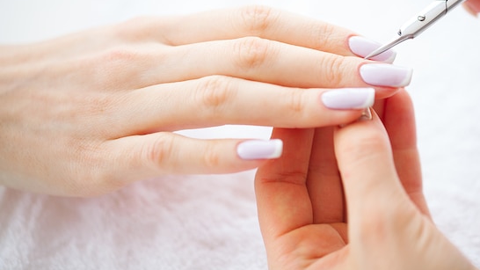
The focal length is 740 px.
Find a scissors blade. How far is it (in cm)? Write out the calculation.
Location: (388, 46)
Endpoints: (365, 58), (411, 36)
Size in the image = √((411 - 365)² + (58 - 36)²) = 51 px
Real size ≈ 1.9 cm
Depth = focal length × real size / size in the image = 740 × 1.9 / 51 = 27.6 cm
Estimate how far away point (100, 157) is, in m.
0.277
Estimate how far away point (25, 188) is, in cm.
29.3
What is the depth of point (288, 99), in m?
0.258
